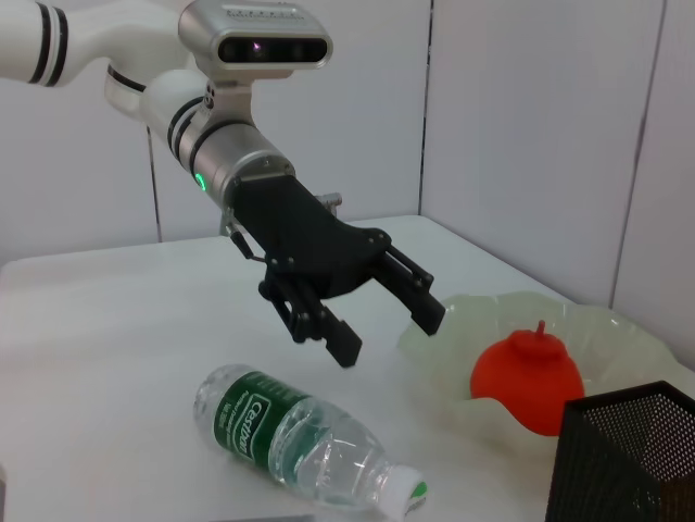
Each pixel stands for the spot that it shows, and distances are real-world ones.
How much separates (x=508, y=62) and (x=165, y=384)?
0.549 m

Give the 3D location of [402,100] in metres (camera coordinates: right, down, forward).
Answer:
(0.070, -0.239, 0.972)

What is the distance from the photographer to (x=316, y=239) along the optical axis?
1.266 ft

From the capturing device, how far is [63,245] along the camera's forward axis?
87.3 centimetres

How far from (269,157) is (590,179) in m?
0.426

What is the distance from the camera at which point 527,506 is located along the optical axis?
44.0cm

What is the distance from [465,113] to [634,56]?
294 millimetres

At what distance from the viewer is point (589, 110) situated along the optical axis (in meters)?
0.699

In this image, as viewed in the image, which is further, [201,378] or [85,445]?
[201,378]

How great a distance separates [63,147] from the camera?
831 mm

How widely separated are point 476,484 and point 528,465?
0.151 feet

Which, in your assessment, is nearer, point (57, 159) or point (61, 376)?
point (61, 376)

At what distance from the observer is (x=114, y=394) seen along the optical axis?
556mm

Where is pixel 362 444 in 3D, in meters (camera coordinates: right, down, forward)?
(0.005, 0.117, 0.424)

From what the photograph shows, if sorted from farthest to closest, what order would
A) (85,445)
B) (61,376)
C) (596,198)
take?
(596,198)
(61,376)
(85,445)

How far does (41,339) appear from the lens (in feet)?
2.110

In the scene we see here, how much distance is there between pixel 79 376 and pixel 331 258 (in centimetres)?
32.0

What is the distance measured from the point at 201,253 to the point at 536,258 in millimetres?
430

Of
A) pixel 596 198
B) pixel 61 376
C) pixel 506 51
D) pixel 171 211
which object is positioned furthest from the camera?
pixel 171 211

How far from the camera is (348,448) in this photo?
421 mm

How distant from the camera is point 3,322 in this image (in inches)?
26.52

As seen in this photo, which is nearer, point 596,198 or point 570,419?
point 570,419

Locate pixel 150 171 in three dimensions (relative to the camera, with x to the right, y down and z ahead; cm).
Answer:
(-27.2, -12.2, 88.1)
